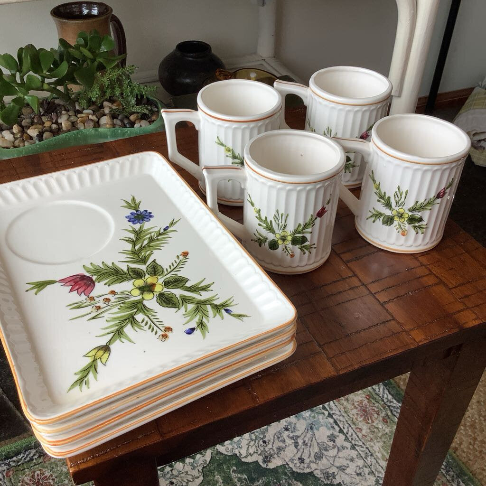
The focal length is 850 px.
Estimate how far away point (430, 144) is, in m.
0.655
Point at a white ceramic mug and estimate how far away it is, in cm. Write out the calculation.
Pixel: (285, 199)
Edges: (282, 272), (287, 129)
Span in the image = sqrt((287 - 282)^2 + (272 - 129)^2) = 143 px
Physical span: about 10.4 cm
Distance = focal length * physical span / span in the image = 850 * 10.4 / 143 = 61.8 cm
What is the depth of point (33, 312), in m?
0.562
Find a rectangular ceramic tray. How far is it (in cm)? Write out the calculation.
Pixel: (157, 392)
Edges: (44, 439), (294, 334)
Span in the image = sqrt((294 - 44)^2 + (439 - 334)^2) = 271 px
Physical span: about 16.4 cm
Distance = focal length * physical span / span in the image = 850 * 16.4 / 271 = 51.4 cm
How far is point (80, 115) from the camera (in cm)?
91.8
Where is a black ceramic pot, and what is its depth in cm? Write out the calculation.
Pixel: (188, 67)
Edges: (162, 85), (211, 51)
Span in the image = sqrt((211 - 162)^2 + (85 - 51)^2) = 60 px
Physical span: about 7.8 cm
Distance = focal length * physical span / span in the image = 850 * 7.8 / 60 = 110.5 cm
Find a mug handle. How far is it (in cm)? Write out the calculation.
Pixel: (344, 190)
Edges: (352, 213), (353, 138)
Span in the image = sqrt((353 - 352)^2 + (213 - 138)^2) = 75 px
Physical span: about 5.6 cm
Distance = focal length * physical span / span in the image = 850 * 5.6 / 75 = 63.5 cm
